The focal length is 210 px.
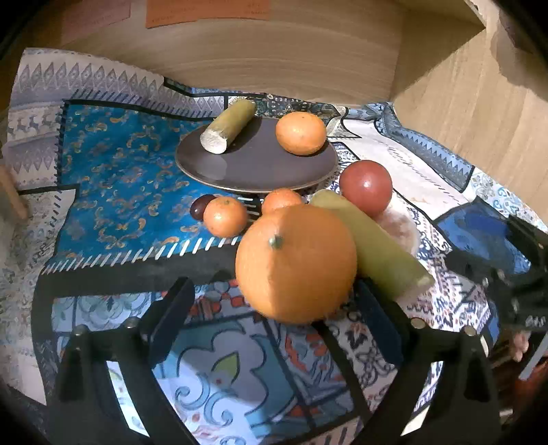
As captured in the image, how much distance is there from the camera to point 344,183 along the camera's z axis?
0.164 m

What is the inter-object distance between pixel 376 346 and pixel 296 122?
0.232 m

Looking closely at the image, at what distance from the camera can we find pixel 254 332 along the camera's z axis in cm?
10.8

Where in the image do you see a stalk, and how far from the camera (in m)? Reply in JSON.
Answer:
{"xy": [228, 126], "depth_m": 0.232}

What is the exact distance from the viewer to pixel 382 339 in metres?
0.070

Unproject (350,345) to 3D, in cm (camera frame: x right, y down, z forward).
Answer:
(4.4, 7.2, 10.1)

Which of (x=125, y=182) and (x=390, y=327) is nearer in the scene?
(x=390, y=327)

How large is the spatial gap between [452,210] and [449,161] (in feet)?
0.566

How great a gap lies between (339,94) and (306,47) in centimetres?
13.2

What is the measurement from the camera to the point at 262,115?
34.5 cm

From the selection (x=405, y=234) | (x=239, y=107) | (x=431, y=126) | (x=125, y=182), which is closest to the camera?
(x=405, y=234)

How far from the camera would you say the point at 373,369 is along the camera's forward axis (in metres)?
0.089

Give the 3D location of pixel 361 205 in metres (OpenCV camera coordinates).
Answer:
(0.069, -0.012, 0.157)

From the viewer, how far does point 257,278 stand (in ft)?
0.304

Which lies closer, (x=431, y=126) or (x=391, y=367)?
(x=391, y=367)

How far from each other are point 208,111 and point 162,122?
0.088 metres

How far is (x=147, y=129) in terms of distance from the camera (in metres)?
0.224

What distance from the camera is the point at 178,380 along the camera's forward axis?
7.8 cm

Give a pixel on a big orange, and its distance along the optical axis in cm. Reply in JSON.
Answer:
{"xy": [296, 264], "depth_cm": 9.0}
